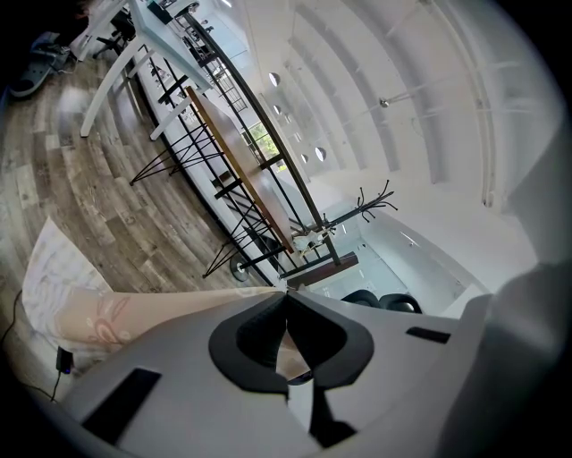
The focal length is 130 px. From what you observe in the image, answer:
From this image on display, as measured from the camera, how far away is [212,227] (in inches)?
51.01

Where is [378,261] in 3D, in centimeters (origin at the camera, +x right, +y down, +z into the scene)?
(299.3, 106.1, 376.6)

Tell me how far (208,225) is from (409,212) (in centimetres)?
307.4

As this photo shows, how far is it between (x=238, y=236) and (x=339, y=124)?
5.439m

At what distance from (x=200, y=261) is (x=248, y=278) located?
0.653 meters

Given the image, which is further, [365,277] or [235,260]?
[365,277]

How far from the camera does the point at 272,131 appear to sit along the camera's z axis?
1128 mm

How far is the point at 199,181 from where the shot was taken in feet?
4.135

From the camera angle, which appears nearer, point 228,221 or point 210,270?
point 210,270

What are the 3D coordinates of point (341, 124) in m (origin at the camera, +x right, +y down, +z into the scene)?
(2.123, -3.866, 4.098)

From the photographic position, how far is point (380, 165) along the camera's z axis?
3.681 meters

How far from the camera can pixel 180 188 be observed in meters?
1.068

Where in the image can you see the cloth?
(80, 304)

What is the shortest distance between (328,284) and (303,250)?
3552mm

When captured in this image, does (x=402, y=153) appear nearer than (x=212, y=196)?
No

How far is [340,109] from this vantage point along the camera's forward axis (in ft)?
11.722

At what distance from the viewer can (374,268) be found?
3.656 meters

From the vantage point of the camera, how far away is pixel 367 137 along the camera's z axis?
343.6 cm
